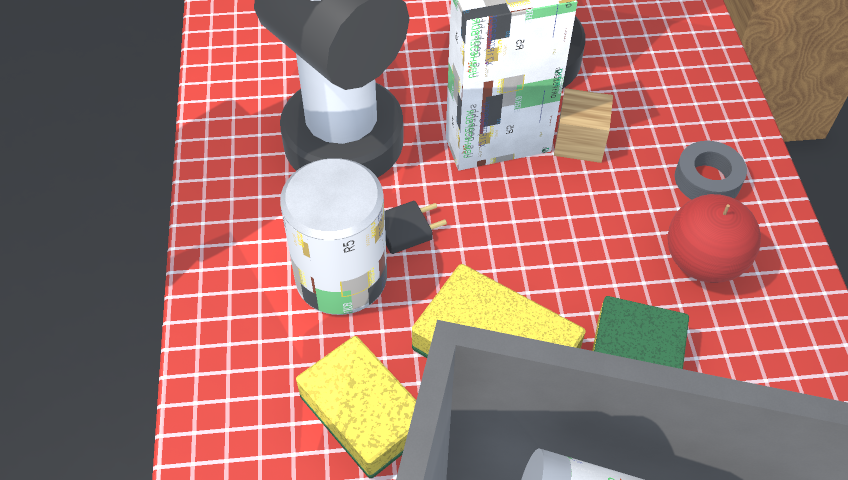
Using depth, how far is the box @ [505, 77] from the cube @ [583, 125]?
0.096 m
hey which is further back, the spot at [370, 18] or the spot at [153, 191]
the spot at [153, 191]
Camera-wise, the cube @ [583, 125] or the sponge @ [359, 404], which is closer?
the sponge
Hey, which is nearer the camera, the spot at [739, 235] or the spot at [222, 177]?
the spot at [739, 235]
